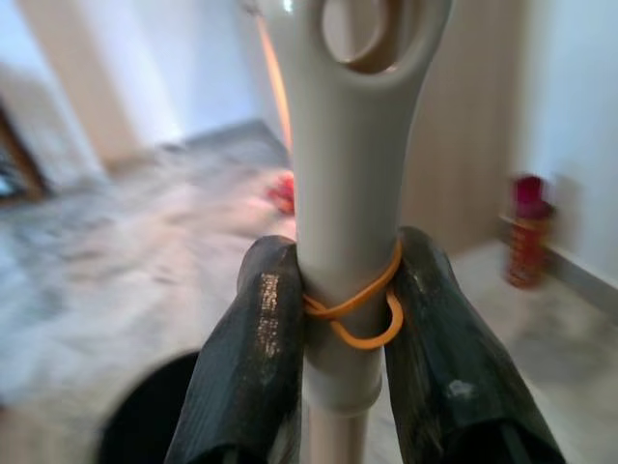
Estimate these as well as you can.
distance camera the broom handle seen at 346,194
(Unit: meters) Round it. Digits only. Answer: 0.07
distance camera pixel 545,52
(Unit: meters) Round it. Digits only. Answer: 0.91
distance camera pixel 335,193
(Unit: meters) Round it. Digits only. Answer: 0.07
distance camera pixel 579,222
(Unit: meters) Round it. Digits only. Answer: 0.95
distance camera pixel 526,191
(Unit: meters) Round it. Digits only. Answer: 0.93
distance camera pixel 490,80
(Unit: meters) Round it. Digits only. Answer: 0.96
